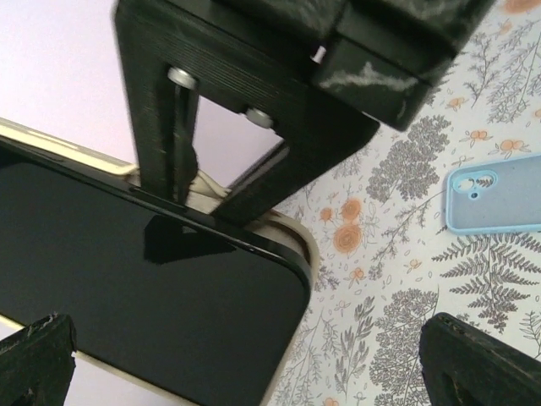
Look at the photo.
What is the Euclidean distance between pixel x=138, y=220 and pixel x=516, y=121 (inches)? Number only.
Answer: 17.0
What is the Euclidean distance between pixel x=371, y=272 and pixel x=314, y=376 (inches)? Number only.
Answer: 5.3
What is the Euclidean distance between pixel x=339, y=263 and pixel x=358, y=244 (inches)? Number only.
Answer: 1.3
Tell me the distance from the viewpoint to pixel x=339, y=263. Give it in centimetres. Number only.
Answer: 46.7
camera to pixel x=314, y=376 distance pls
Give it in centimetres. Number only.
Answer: 41.7
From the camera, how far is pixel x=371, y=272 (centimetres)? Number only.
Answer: 43.3
